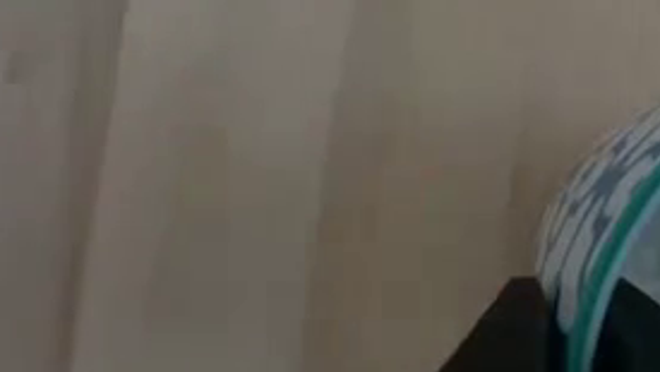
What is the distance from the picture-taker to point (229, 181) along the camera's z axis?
0.631ft

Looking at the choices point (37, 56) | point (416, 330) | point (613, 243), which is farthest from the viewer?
point (416, 330)

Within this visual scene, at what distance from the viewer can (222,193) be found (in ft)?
0.631

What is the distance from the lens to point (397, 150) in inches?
7.91

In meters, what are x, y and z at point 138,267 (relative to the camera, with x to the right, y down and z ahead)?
(-0.042, 0.019, 0.190)

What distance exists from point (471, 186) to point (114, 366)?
0.096 meters

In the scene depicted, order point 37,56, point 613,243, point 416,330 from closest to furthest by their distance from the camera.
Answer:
1. point 613,243
2. point 37,56
3. point 416,330

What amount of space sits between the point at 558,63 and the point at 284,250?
0.089 m

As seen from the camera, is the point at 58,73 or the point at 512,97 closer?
the point at 58,73

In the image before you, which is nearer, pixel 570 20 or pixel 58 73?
pixel 58 73

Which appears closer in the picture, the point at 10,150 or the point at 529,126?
the point at 10,150

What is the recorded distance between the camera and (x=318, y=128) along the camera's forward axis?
19.6 cm

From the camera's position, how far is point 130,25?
185mm

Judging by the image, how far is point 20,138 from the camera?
0.183m

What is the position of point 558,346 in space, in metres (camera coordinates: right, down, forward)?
(0.028, 0.020, 0.093)

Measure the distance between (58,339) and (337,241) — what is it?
0.213ft

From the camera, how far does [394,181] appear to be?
0.661 ft

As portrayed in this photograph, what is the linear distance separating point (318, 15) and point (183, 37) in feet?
0.102

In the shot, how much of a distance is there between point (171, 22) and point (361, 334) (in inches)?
3.46

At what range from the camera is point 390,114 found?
0.654ft

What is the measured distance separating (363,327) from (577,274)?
11.2 centimetres

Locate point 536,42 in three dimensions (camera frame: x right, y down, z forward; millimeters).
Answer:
(56, -40, 206)

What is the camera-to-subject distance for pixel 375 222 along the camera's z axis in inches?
7.92
